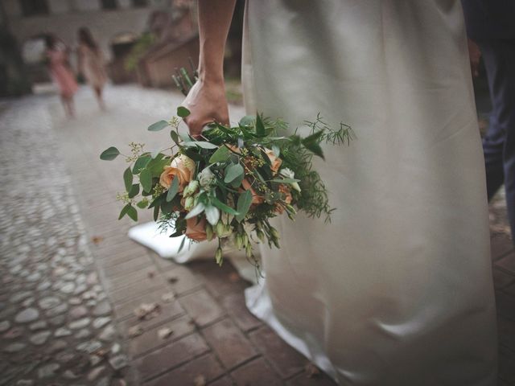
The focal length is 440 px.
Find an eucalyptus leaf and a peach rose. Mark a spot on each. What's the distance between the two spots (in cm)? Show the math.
Eucalyptus leaf: pixel (244, 205), depth ≈ 66.3 cm
Peach rose: pixel (178, 171), depth ≈ 68.9 cm
Difference in the image plane ≈ 11.8 cm
Depth difference = 68.9 - 66.3 = 2.6 cm
Total distance = sqrt(difference in the image plane^2 + depth difference^2) = sqrt(11.8^2 + 2.6^2) = 12.1 cm
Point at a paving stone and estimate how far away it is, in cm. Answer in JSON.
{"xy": [171, 355], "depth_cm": 105.7}
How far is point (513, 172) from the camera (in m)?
1.022
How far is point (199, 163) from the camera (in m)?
0.718
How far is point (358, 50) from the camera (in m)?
0.716
